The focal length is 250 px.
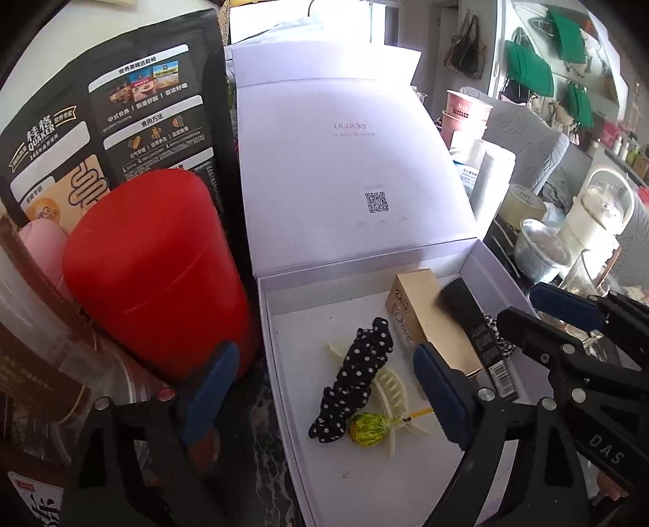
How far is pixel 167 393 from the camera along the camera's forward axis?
0.222ft

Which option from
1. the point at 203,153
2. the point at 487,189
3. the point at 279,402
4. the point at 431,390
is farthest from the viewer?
the point at 487,189

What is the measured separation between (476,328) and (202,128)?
266 mm

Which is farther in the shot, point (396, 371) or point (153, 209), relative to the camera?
point (396, 371)

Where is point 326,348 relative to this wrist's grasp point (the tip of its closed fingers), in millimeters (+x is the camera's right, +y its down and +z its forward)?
(3, 28, 74)

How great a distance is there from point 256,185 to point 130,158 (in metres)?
0.111

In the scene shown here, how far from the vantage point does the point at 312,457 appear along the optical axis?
0.146 meters

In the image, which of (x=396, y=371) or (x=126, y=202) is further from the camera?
(x=396, y=371)

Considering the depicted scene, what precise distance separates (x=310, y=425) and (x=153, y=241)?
161 millimetres

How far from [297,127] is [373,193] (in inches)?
3.89

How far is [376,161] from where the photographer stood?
213mm

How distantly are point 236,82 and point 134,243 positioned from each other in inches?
9.35

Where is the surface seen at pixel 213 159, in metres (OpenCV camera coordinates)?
(-0.094, -0.098, 0.183)

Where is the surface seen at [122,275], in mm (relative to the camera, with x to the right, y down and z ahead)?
(-84, 1, 79)

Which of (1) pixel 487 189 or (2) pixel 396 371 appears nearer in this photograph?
(2) pixel 396 371

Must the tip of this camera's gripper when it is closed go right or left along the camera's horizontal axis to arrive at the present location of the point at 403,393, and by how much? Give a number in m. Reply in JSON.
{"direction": "right", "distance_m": 0.058}

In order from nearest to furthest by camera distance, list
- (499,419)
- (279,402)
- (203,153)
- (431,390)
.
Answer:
(499,419) → (431,390) → (279,402) → (203,153)

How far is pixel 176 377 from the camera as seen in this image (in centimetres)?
13.0

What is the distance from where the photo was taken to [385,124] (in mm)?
224

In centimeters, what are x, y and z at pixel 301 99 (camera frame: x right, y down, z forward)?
(-2.3, -18.7, 21.7)

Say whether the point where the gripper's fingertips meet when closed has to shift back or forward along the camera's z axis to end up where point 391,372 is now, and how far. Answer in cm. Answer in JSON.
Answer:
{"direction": "forward", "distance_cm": 3.9}

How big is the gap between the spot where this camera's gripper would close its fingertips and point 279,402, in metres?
0.048

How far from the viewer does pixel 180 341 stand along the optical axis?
0.115m

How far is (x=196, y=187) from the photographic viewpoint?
0.112 m

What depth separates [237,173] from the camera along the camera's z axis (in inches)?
8.37

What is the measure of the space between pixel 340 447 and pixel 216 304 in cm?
13.4

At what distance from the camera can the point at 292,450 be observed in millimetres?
114
